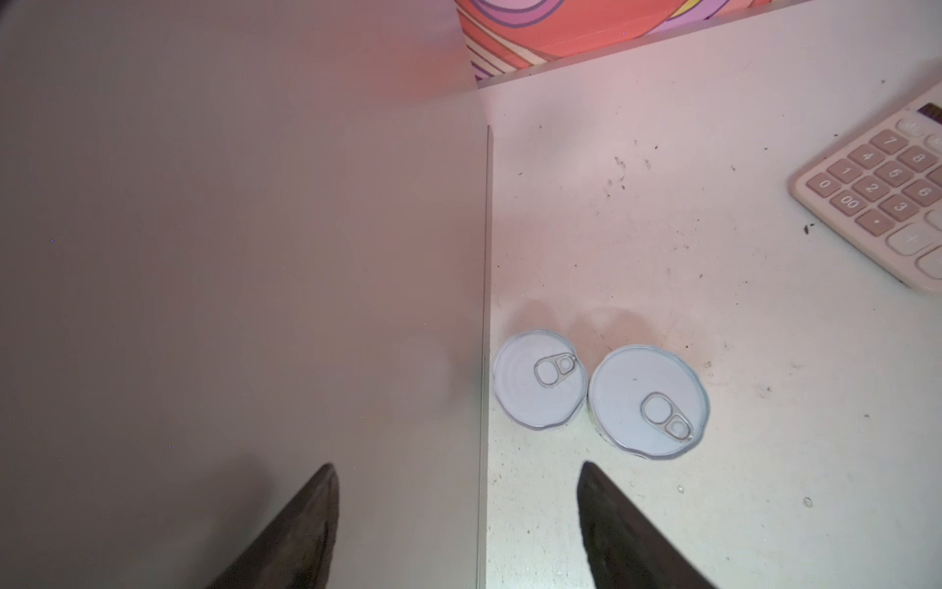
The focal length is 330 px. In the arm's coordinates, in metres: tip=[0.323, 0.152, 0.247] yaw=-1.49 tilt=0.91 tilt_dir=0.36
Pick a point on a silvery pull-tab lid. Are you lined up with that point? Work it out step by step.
Silvery pull-tab lid: pixel (537, 379)
Where the gripper would land if it went straight down: (535, 453)
Error right in the picture: about 0.014 m
Error up in the picture: about 0.052 m
Picture right, in the arm's axes = (cos(yaw), sin(yaw)) = (cos(-1.49), sin(-1.49)) = (0.081, -0.997)
Picture up, in the arm's axes = (-sin(yaw), cos(yaw)) = (0.997, 0.081)
Move = error right * picture right + error up * picture up = 0.014 * (0.081, -0.997) + 0.052 * (0.997, 0.081) = (0.053, -0.010) m
New position = tip + move = (0.323, 0.152) + (0.053, -0.010) = (0.376, 0.142) m
Distance to move = sqrt(0.053^2 + (-0.010)^2) = 0.054 m
Lined up (within 0.02 m)? 0.054 >= 0.02, so no
